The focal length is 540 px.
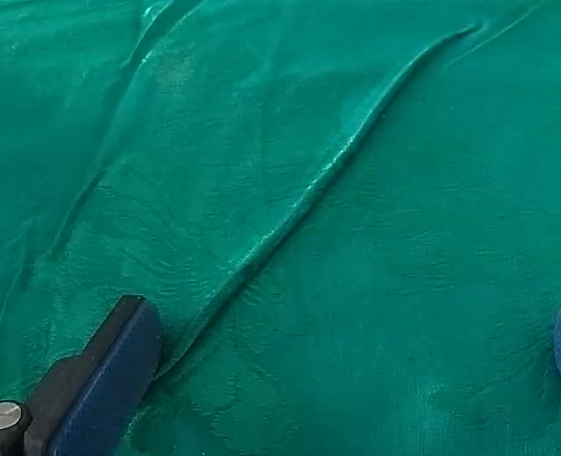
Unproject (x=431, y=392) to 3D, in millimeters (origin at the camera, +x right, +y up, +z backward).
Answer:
(31, -36, -108)

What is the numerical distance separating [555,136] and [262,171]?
0.272 ft

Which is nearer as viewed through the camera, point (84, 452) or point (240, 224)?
point (84, 452)

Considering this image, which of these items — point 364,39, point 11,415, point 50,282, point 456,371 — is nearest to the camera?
point 11,415

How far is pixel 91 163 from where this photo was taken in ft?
0.505

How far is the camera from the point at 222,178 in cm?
14.5

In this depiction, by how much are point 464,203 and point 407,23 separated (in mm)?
74

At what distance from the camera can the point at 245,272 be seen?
129 millimetres

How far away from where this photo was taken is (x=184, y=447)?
109 mm

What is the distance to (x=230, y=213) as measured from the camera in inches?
5.45

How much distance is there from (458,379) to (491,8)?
131 mm

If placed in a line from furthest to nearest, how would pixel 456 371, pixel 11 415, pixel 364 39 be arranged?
pixel 364 39
pixel 456 371
pixel 11 415

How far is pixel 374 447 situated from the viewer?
0.104 metres

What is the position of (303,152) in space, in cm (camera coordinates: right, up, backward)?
(0.6, 2.0, -14.6)

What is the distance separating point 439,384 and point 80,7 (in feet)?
0.635

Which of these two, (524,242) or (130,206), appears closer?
(524,242)

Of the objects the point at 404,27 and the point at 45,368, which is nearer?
the point at 45,368

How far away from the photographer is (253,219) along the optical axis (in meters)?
0.137

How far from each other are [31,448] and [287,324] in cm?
6.5

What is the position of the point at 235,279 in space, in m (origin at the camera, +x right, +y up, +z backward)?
(-0.011, -0.012, -0.128)

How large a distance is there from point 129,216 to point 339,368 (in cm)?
6.8

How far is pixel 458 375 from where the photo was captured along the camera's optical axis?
10.9 cm

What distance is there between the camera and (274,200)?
13.9cm
